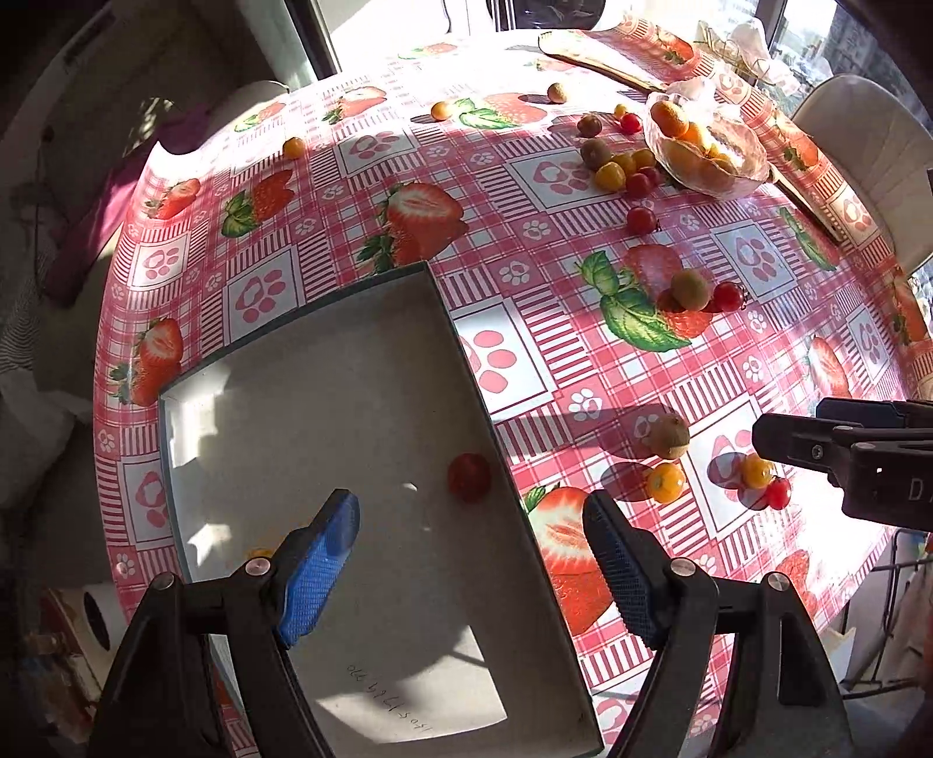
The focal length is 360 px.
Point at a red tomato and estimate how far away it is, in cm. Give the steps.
Location: (467, 477)
Edge pixels: (469, 452), (469, 503)
Size in pixels = 503 - 452 = 51 px
True size: about 2.5 cm
Depth = focal length * true size / size in pixels = 360 * 2.5 / 51 = 17.6 cm
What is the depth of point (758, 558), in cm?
16.2
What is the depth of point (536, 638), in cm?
16.3
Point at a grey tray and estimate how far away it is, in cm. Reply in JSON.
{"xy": [372, 361], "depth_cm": 21.2}
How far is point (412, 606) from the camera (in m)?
0.17
